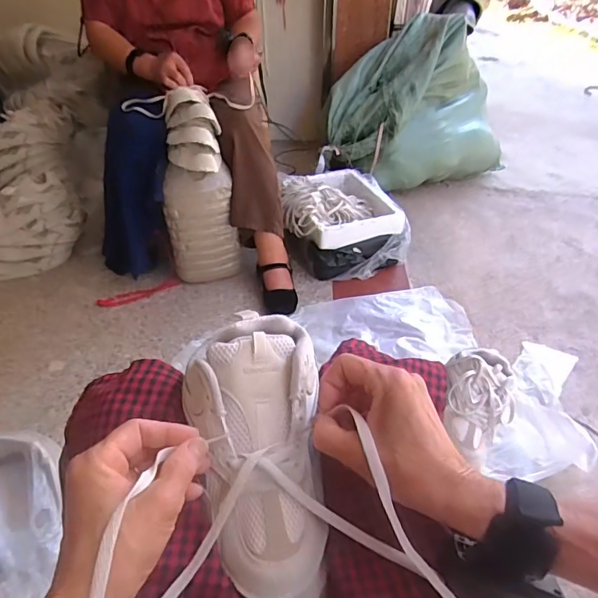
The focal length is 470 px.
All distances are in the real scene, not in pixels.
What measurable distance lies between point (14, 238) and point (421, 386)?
1.263 meters

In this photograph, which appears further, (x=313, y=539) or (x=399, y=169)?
(x=399, y=169)

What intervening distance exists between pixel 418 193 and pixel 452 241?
289 millimetres

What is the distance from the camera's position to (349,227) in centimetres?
121.7

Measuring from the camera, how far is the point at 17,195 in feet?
3.968

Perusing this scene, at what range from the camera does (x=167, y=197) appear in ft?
3.643

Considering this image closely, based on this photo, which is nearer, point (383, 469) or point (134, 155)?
point (383, 469)

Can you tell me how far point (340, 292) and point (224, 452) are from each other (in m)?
0.930

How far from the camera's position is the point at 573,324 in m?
1.238

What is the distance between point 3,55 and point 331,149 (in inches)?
42.66

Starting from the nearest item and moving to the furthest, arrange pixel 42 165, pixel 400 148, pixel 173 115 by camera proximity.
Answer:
pixel 173 115 → pixel 42 165 → pixel 400 148

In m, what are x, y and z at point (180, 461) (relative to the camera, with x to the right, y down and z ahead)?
(-0.081, 0.111, 0.319)

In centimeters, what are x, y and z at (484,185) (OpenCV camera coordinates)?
(72.2, -44.1, 182.4)

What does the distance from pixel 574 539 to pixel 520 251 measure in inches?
54.68

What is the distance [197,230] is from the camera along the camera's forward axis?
1169mm

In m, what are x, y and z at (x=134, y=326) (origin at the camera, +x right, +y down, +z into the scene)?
(-0.407, 0.067, 1.157)

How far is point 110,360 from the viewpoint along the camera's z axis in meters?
1.067

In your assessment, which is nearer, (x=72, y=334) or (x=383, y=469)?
(x=383, y=469)

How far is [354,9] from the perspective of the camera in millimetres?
1707

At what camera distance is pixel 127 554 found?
0.874 feet

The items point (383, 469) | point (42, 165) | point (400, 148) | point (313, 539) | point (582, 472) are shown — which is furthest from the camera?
point (400, 148)

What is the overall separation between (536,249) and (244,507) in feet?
4.751

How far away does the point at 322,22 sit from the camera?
1.722 metres
